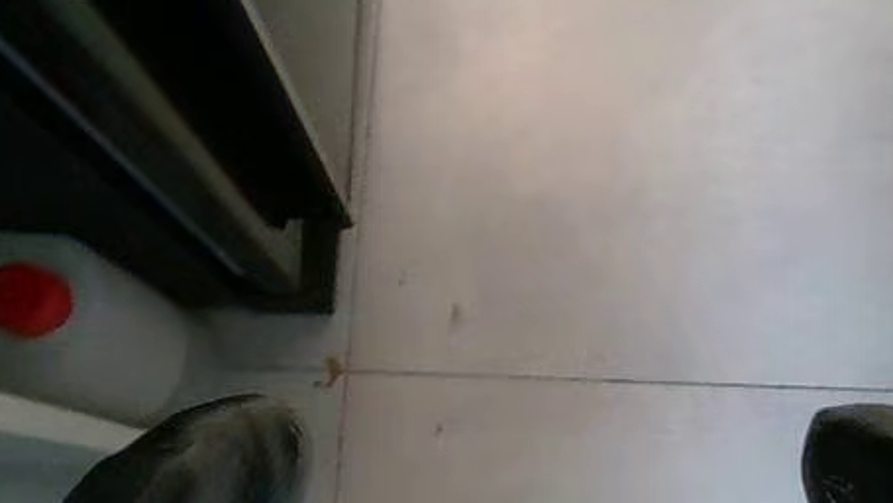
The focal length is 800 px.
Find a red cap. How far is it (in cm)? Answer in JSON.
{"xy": [48, 321], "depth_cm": 45.8}
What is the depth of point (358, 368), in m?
0.697
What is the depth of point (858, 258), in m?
0.719
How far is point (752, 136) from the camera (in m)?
0.743
